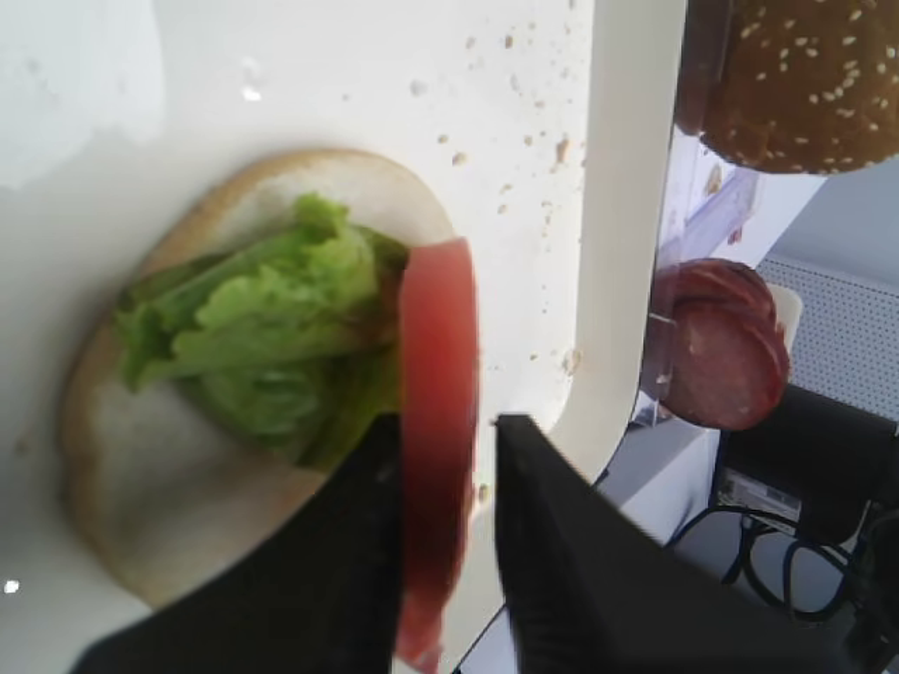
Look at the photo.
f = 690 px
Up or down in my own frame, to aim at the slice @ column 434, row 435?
up
